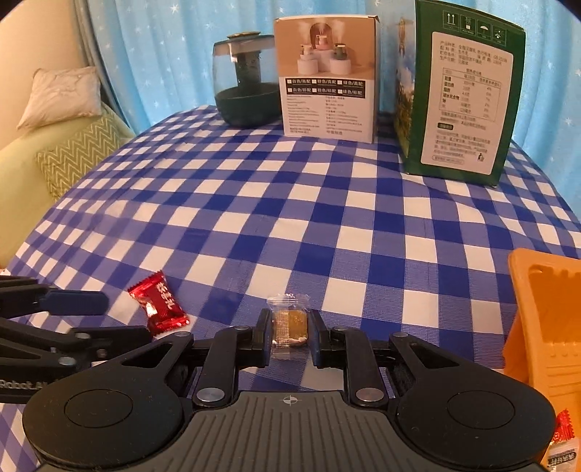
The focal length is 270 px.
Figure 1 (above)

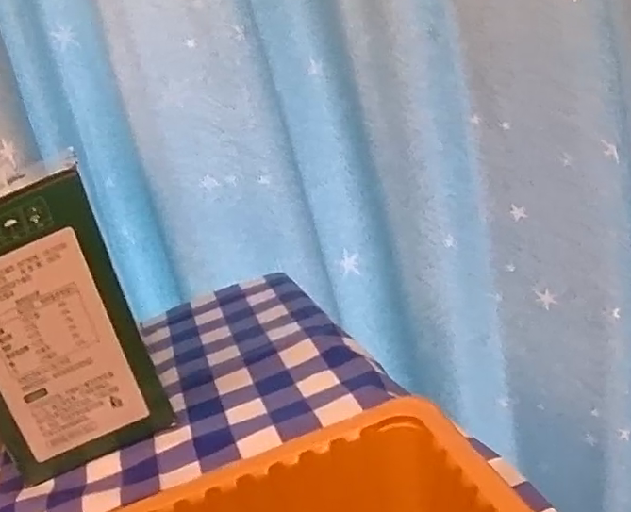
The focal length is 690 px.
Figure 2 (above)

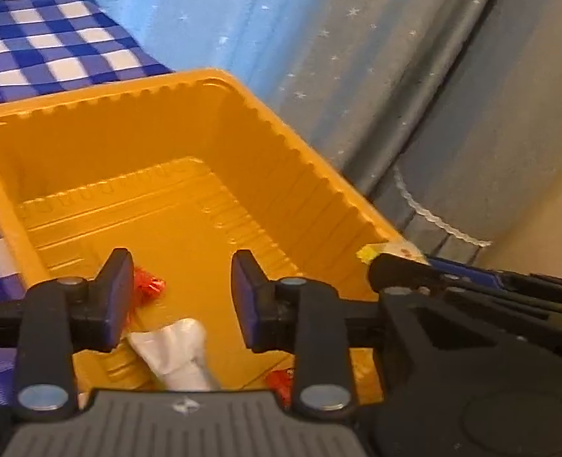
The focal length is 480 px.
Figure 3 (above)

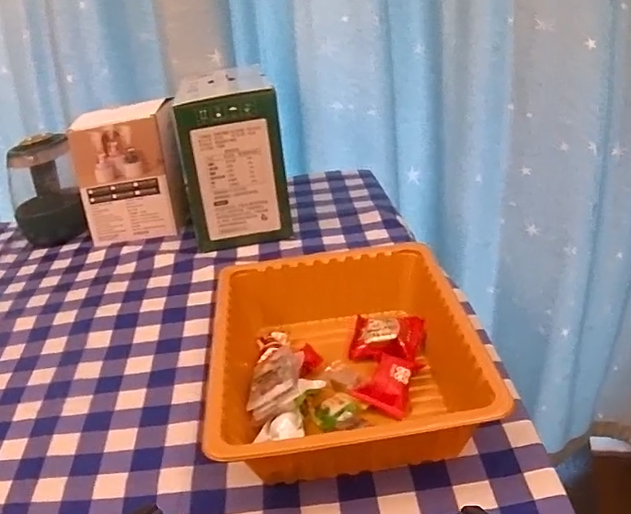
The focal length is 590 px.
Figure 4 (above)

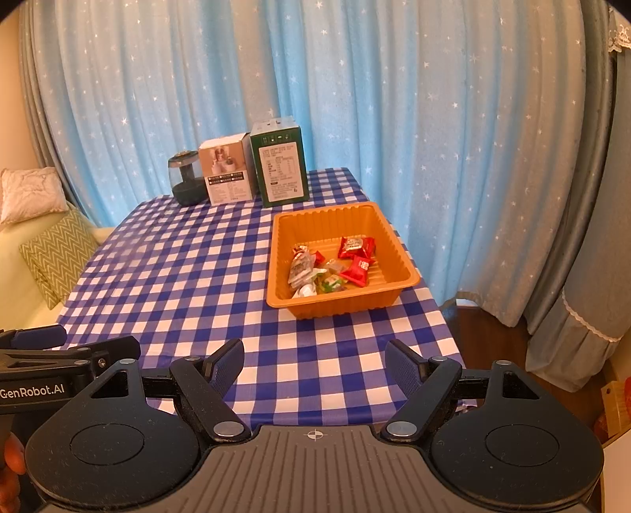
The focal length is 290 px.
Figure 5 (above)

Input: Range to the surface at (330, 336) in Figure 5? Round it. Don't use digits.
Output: Forty-two centimetres.
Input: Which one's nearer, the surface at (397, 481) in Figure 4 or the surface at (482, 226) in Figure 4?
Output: The surface at (397, 481) in Figure 4.
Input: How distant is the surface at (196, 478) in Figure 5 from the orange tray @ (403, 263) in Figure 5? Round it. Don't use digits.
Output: Forty-two centimetres.
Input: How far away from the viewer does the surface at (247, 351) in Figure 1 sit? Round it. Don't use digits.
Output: Nine centimetres.
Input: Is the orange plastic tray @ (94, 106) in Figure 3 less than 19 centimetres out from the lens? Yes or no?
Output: No.
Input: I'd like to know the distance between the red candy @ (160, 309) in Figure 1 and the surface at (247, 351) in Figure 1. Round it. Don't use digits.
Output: Eleven centimetres.
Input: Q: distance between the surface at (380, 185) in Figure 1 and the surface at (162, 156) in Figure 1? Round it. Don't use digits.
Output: Thirty-two centimetres.
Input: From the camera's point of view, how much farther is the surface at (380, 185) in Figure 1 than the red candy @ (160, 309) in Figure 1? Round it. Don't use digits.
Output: Nine centimetres.
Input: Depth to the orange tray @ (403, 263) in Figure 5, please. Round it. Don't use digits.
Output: Forty-three centimetres.
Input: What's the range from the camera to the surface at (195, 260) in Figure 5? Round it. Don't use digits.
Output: Sixty centimetres.
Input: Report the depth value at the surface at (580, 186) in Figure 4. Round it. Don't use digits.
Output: Ninety-seven centimetres.
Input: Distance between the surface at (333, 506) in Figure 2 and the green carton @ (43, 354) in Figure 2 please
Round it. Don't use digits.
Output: Twenty-four centimetres.
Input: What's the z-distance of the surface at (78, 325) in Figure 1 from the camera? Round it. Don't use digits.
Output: Eighteen centimetres.
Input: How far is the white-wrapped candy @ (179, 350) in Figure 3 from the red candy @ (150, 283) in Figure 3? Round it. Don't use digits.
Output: Five centimetres.
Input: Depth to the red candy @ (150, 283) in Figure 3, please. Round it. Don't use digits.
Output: Twenty-seven centimetres.
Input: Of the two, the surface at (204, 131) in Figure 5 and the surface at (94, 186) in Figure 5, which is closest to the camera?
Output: The surface at (204, 131) in Figure 5.
